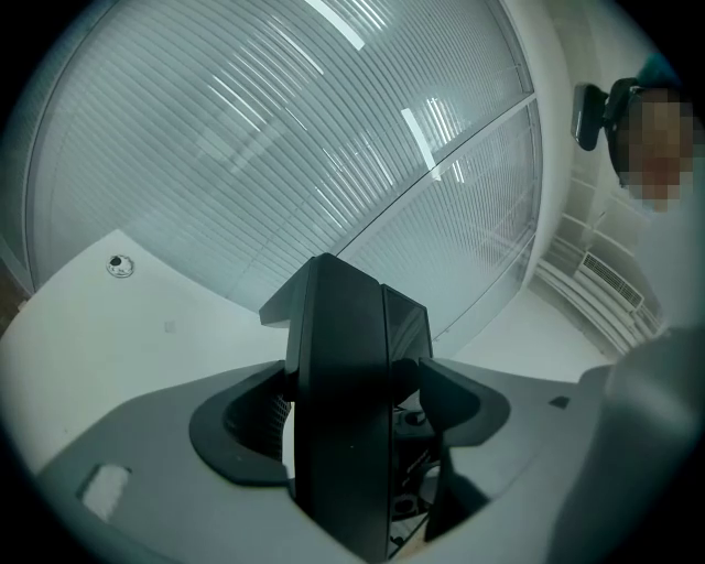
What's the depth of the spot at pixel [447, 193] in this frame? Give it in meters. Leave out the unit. 0.507
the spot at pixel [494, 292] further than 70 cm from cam Yes
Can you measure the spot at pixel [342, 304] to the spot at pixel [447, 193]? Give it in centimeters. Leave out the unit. 62.4
